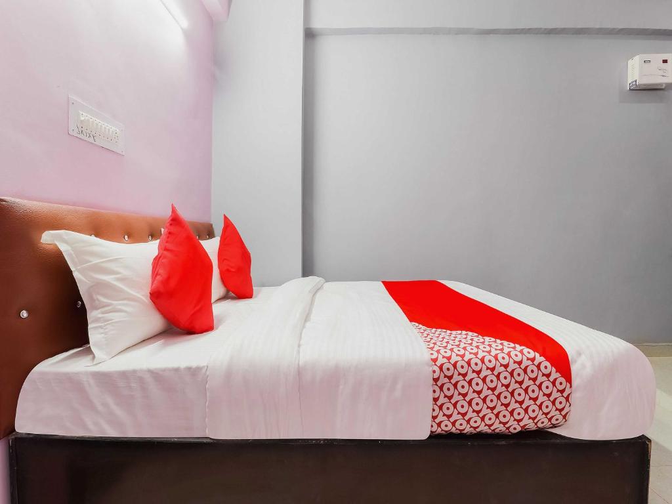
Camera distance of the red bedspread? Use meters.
1.21
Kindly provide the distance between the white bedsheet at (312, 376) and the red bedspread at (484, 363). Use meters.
0.48
